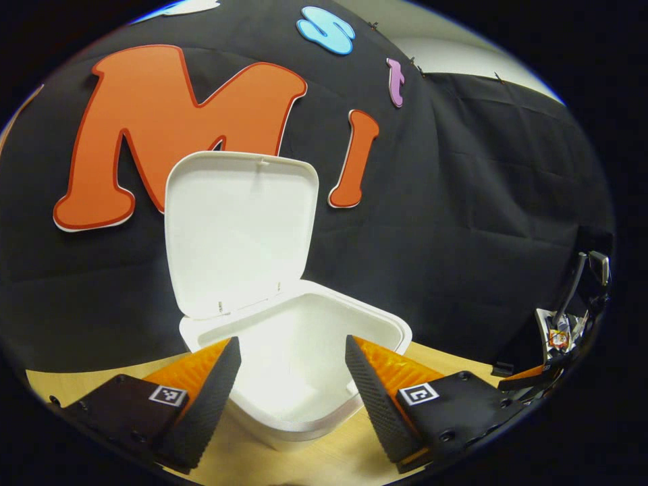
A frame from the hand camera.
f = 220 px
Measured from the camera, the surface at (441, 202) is 89.2 cm away.
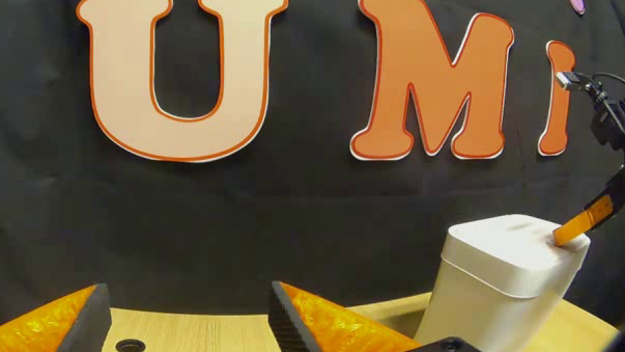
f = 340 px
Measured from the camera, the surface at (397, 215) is 60.7 cm away.
